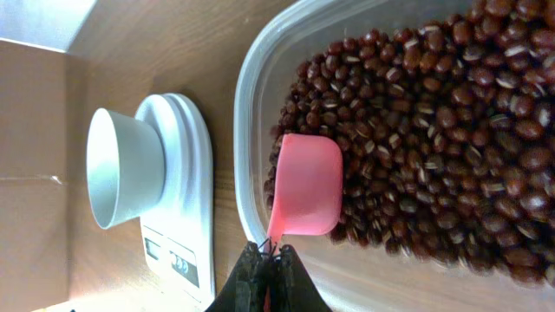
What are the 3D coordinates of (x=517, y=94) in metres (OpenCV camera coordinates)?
(0.078, -0.020, 0.090)

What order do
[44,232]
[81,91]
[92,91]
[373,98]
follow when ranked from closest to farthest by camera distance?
1. [373,98]
2. [92,91]
3. [81,91]
4. [44,232]

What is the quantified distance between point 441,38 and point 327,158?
6.1 cm

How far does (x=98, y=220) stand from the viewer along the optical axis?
0.953ft

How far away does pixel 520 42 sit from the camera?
8.6 centimetres

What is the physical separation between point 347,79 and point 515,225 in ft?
0.268

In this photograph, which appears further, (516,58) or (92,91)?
(92,91)

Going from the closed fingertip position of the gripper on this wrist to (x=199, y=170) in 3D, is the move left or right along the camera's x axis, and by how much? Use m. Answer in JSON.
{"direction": "left", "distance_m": 0.072}

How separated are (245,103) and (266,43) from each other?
29mm

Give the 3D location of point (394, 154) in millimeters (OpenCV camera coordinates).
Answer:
(48, 0, 114)

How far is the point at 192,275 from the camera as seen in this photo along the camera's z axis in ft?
0.936

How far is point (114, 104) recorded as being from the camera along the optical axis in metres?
0.534

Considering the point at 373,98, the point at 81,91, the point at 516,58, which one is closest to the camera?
the point at 516,58

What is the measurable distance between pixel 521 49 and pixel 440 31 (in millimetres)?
25

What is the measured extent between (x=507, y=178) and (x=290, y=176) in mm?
75

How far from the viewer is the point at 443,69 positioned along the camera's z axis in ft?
0.339

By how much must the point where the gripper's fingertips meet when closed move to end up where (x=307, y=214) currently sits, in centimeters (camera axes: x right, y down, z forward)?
(1.4, -1.1, 2.1)

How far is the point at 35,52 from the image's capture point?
0.863 metres

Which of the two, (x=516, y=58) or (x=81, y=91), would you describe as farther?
(x=81, y=91)

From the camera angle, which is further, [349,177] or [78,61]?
[78,61]

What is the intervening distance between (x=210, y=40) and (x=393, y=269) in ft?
0.886

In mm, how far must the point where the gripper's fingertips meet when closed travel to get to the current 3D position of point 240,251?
175

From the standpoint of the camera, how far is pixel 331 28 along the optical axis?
11.5 centimetres

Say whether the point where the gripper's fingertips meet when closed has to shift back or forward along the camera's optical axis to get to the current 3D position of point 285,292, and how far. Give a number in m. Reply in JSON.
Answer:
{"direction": "back", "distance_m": 0.032}

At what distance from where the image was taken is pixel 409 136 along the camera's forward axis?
110mm

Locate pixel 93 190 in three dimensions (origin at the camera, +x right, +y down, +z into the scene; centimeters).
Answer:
(-20.6, 3.9, 31.7)

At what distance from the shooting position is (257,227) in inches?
5.23
